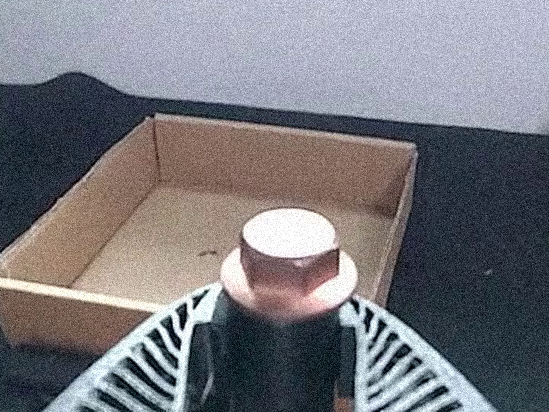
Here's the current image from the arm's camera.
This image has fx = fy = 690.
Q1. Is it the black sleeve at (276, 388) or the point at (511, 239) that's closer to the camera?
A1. The black sleeve at (276, 388).

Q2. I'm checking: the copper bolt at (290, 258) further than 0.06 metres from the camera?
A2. Yep.

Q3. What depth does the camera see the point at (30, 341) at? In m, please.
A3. 0.304 metres.

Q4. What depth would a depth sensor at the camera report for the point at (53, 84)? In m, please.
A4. 0.566 metres.

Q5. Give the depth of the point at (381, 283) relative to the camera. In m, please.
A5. 0.304 metres.

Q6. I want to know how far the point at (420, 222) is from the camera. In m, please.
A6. 0.381 metres.

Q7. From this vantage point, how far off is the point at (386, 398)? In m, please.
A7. 0.099 metres.

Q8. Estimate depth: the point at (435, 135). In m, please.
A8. 0.472 metres.

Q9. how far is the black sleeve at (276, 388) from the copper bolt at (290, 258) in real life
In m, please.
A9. 0.023 metres.

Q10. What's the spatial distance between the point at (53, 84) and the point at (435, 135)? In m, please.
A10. 0.305 metres.

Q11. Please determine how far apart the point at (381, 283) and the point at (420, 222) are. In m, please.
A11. 0.087 metres.

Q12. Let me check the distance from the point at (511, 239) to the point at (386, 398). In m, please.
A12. 0.286 metres.

